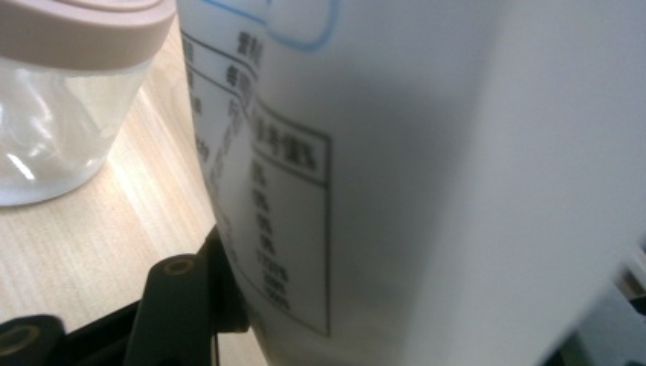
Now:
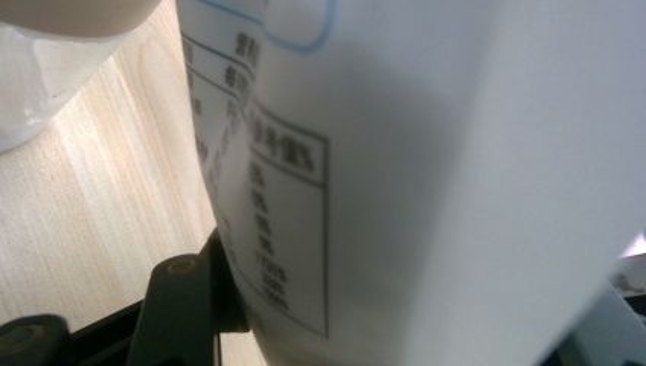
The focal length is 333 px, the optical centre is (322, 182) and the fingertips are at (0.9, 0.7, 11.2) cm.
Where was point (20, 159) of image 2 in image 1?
[86, 195]
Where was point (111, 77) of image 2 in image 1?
[150, 116]
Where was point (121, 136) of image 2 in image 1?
[164, 166]
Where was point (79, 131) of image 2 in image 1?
[130, 167]
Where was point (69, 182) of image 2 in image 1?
[126, 210]
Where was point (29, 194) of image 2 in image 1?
[96, 223]
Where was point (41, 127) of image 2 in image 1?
[99, 167]
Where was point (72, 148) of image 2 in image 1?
[125, 181]
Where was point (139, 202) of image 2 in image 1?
[187, 221]
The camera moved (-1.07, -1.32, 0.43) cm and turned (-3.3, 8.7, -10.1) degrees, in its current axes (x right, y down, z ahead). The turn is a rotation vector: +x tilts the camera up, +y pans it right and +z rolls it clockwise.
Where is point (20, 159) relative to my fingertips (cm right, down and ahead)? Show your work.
In image 1: (86, 195)
Lens distortion: small
Corrected for the turn = (86, 195) rotated by (3.3, -8.7, 10.1) degrees = (3, 124)
Parallax in y = 124 - 159 = -35 px
Pixels from centre = 124 - 182 = -58 px
Depth = (focal length * move down - pixels from centre * move ahead) / parallax = (333 * (-1.32) - (-58) * 0.43) / (-35) = (-439.56 - (-24.94)) / (-35) = -414.62 / (-35) = 11.8 cm
Right of the camera = (x - centre x) * depth / focal length = (20 - 322) * 11.8 / 333 = -10.7 cm
Down from the camera = (y - centre y) * depth / focal length = (159 - 182) * 11.8 / 333 = -0.8 cm
Offset = (right, down, depth) - fingertips = (-10.7, -0.8, 11.8) - (0.9, 0.7, 11.2) = (-11.6, -1.5, 0.6) cm
If I closed now, would that point be between the fingertips? no
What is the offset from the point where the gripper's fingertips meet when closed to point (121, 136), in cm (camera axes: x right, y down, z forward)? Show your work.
In image 1: (164, 166)
Lens distortion: small
Corrected for the turn = (164, 166) rotated by (3.3, -8.7, 10.1) degrees = (103, 109)
Parallax in y = 109 - 136 = -27 px
Pixels from centre = 109 - 182 = -73 px
Depth = (focal length * move down - pixels from centre * move ahead) / parallax = (333 * (-1.32) - (-73) * 0.43) / (-27) = (-439.56 - (-31.39)) / (-27) = -408.17 / (-27) = 15.1 cm
Right of the camera = (x - centre x) * depth / focal length = (121 - 322) * 15.1 / 333 = -9.1 cm
Down from the camera = (y - centre y) * depth / focal length = (136 - 182) * 15.1 / 333 = -2.1 cm
Offset = (right, down, depth) - fingertips = (-9.1, -2.1, 15.1) - (0.9, 0.7, 11.2) = (-10.0, -2.8, 3.9) cm
If I closed now, would that point be between the fingertips? no
